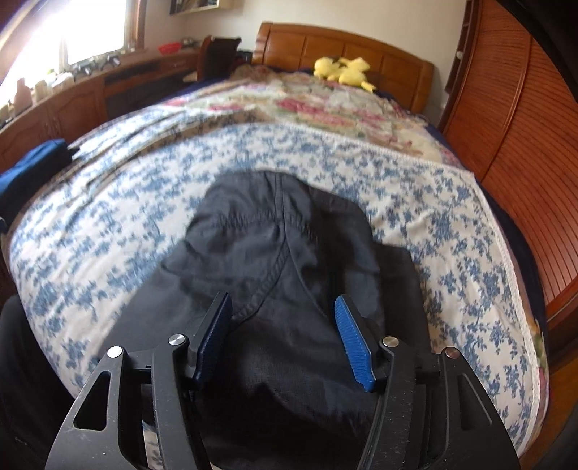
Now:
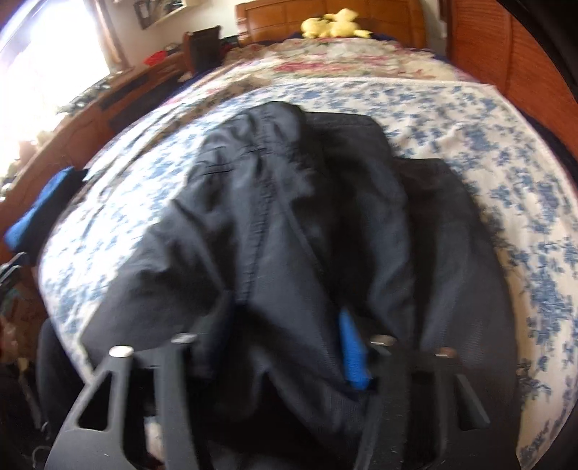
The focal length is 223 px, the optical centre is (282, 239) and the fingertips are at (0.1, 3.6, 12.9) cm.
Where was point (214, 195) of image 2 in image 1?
[226, 245]
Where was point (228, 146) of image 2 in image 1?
[243, 203]
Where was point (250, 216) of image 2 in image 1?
[264, 270]
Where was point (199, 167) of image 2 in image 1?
[212, 215]
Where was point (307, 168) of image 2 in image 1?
[313, 243]
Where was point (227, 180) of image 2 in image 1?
[240, 234]
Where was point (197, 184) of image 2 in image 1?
[211, 233]
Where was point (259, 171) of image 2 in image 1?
[276, 237]
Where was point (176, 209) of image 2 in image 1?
[189, 252]
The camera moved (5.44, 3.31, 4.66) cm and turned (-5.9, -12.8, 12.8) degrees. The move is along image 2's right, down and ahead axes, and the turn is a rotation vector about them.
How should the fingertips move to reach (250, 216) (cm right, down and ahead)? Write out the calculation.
In image 1: (264, 270)
Lens distortion: small
With the camera's turn undone = (264, 270) rotated by (5.9, 12.8, -12.8) degrees = (318, 245)
Shift in x = 318 - 250 = 68 px
Pixels from centre = 318 - 282 = 36 px
Depth = (focal length × move right - pixels from centre × move ahead) / shift = (223 × 5.44 - 36 × 4.66) / 68 = (1213.12 - 167.76) / 68 = 1045.36 / 68 = 15.4 cm
Right of the camera = (x - centre x) × depth / focal length = (250 - 282) × 15.4 / 223 = -2.2 cm
Down from the camera = (y - centre y) × depth / focal length = (216 - 239) × 15.4 / 223 = -1.6 cm
Offset = (right, down, depth) - fingertips = (-2.2, -1.6, 15.4) - (0.1, 3.6, 12.9) = (-2.3, -5.2, 2.5) cm
Between the fingers? no
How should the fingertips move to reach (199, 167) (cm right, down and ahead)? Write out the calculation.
In image 1: (212, 215)
Lens distortion: too large to triangulate
Depth ≈ 19.0 cm
Right of the camera ≈ -7.7 cm
Down from the camera ≈ -6.7 cm
Offset = (right, down, depth) - fingertips = (-7.7, -6.7, 19.0) - (0.1, 3.6, 12.9) = (-7.8, -10.3, 6.1) cm
Between the fingers? no
